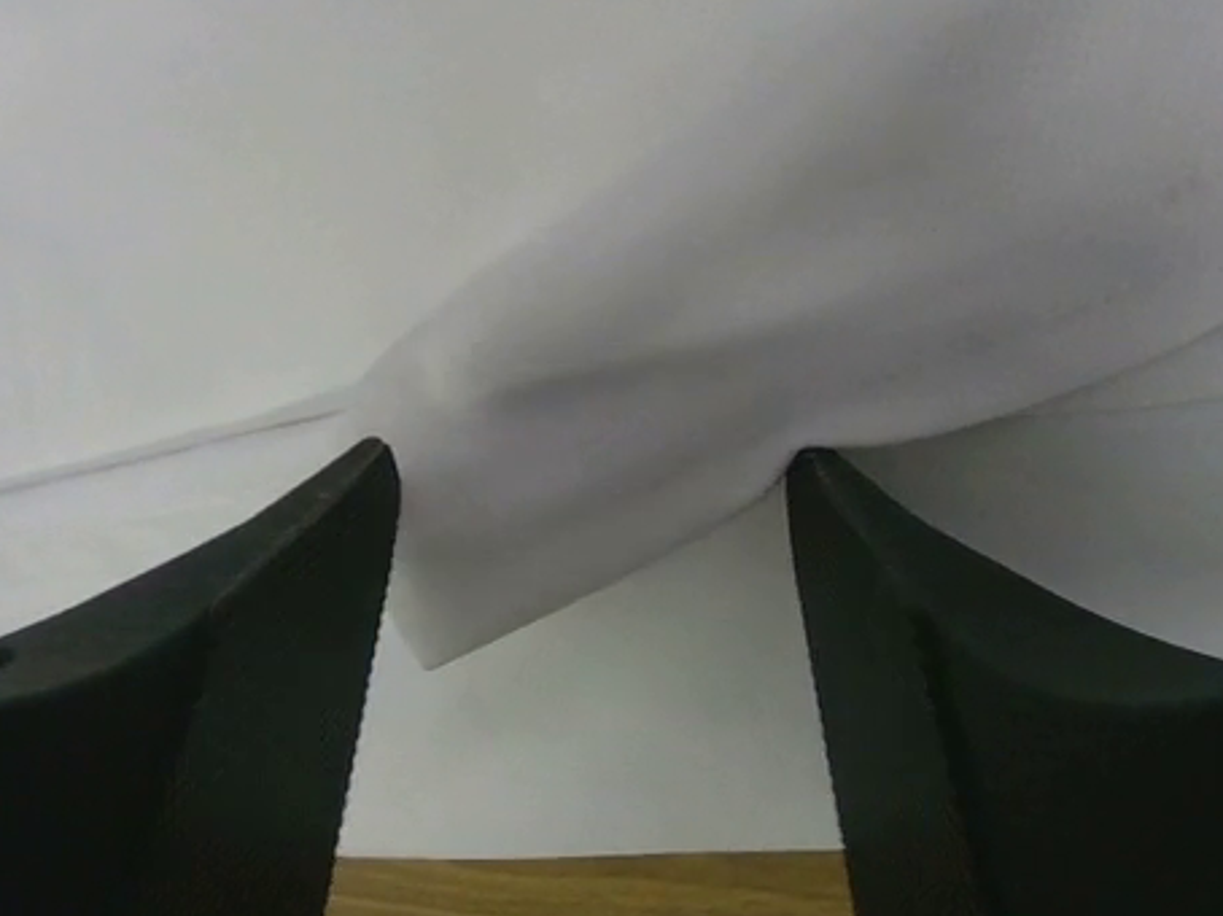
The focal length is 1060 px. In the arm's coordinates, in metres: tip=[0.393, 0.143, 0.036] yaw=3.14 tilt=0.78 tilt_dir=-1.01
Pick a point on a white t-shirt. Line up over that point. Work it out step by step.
White t-shirt: pixel (607, 92)
Going straight down, the gripper lands at: (595, 460)
Offset right in the image ≈ -0.005 m
Offset up in the image ≈ 0.051 m
Image right, in the arm's axes = (cos(yaw), sin(yaw)) = (cos(3.14), sin(3.14)) = (-1.000, 0.002)
Image up, in the arm's axes = (-sin(yaw), cos(yaw)) = (-0.002, -1.000)
Move = offset right × image right + offset up × image up = -0.005 × (-1.000, 0.002) + 0.051 × (-0.002, -1.000) = (0.005, -0.051) m
Goal = tip + move = (0.393, 0.143) + (0.005, -0.051) = (0.398, 0.092) m
Length of the move = √(0.005² + (-0.051)²) = 0.051 m
Lined up already (within 0.02 m)? 0.051 ≥ 0.02, so no
